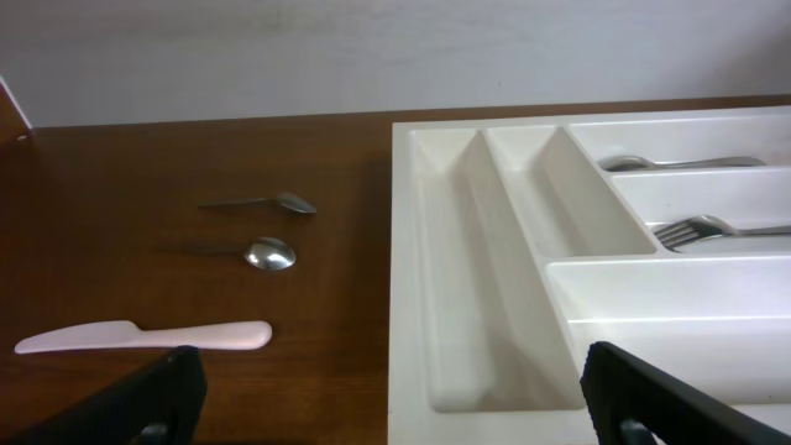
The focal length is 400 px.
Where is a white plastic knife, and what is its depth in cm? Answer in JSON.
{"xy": [105, 334], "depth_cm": 27.9}
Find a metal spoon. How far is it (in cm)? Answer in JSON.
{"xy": [267, 254], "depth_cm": 32.7}
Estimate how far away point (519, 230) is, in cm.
27.5
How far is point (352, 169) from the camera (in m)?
0.451
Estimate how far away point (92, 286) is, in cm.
32.3
